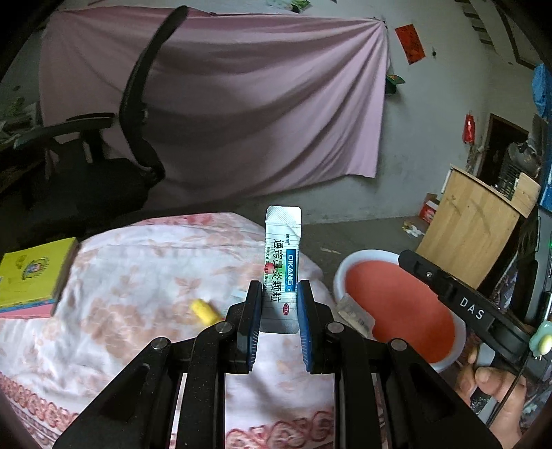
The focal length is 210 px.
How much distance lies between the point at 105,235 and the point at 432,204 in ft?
8.752

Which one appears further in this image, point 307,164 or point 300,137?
point 307,164

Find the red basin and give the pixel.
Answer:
(397, 311)

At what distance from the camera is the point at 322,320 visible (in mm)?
85

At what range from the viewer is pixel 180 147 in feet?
2.599

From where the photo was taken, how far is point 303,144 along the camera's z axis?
3.318 ft

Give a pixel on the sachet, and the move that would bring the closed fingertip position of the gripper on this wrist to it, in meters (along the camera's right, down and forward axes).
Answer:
[282,269], offset (0.004, -0.013, -0.007)

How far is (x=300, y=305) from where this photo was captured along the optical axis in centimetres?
10.1

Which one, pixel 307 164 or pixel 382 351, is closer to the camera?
pixel 382 351

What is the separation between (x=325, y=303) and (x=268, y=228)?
14.7 cm

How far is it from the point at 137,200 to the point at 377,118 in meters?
1.281

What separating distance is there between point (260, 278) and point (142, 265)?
0.143 metres

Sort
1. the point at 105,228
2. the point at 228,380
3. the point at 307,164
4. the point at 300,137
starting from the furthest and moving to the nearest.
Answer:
1. the point at 307,164
2. the point at 300,137
3. the point at 105,228
4. the point at 228,380

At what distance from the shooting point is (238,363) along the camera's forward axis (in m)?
0.065

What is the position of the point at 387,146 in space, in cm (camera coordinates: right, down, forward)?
(81.2, -63.6, 130.9)

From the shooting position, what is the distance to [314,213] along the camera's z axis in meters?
1.389

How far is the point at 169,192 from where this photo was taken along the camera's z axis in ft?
2.868

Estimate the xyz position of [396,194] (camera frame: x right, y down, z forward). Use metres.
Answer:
(1.070, -0.343, 1.652)

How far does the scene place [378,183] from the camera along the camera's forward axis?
148.1cm
